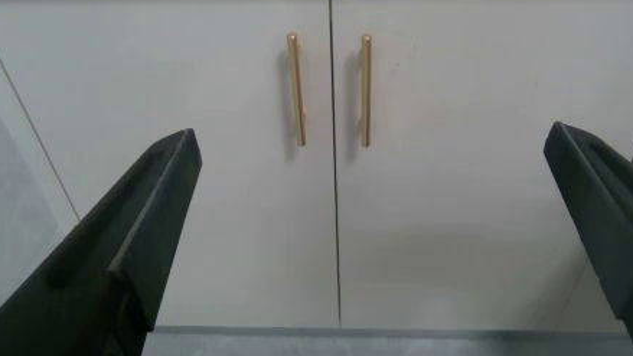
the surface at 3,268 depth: 0.655 m
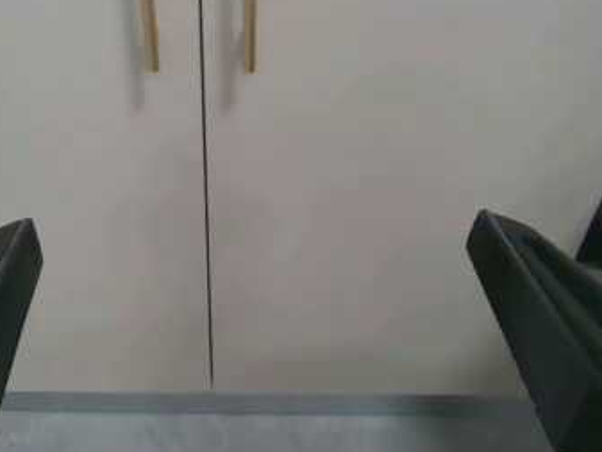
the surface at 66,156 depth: 0.554 m
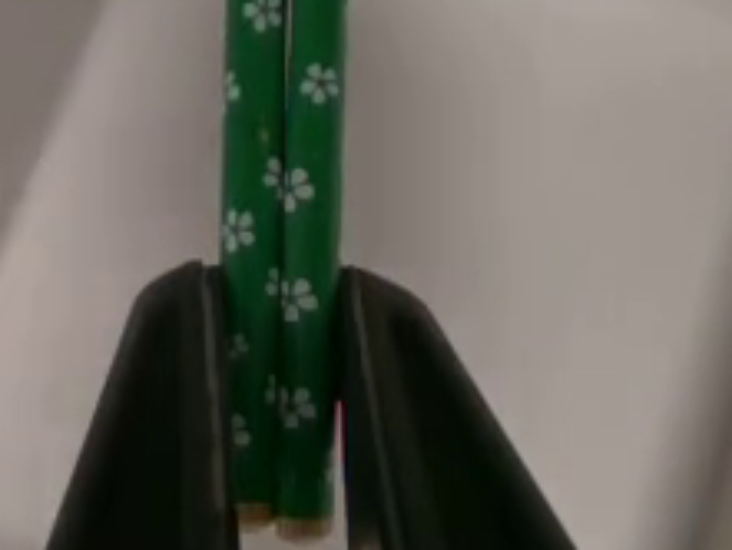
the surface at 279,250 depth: 0.128 m
